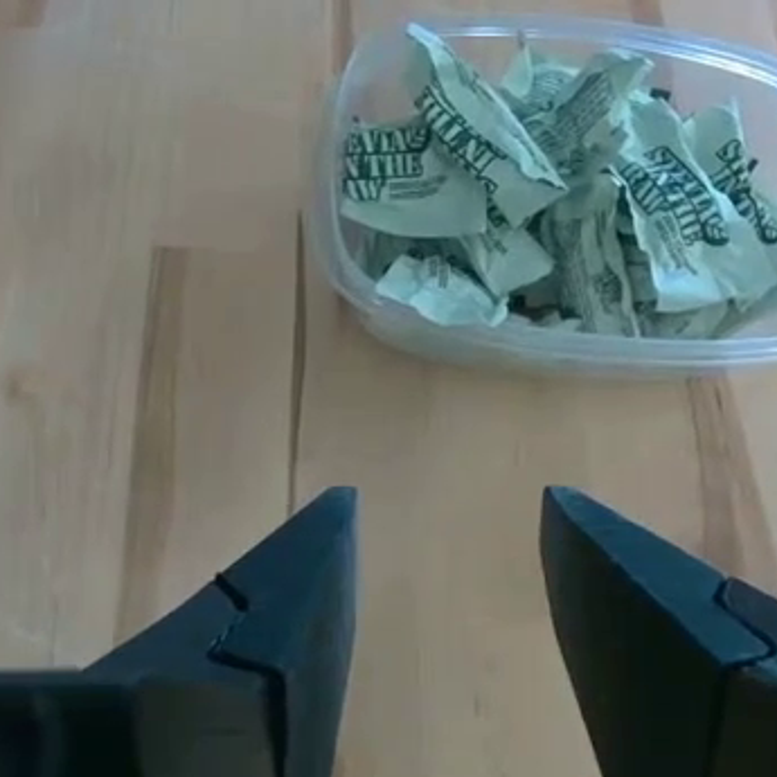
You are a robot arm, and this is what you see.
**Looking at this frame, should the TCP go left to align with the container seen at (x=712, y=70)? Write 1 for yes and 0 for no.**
0

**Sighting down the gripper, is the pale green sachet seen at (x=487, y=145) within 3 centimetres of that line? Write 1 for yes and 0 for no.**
0

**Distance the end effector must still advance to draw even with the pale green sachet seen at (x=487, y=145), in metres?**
0.102 metres

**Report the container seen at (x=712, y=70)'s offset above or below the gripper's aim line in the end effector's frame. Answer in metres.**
up 0.071 metres

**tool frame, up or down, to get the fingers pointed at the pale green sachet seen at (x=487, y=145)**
up

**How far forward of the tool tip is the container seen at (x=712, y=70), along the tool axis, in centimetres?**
13.6 centimetres

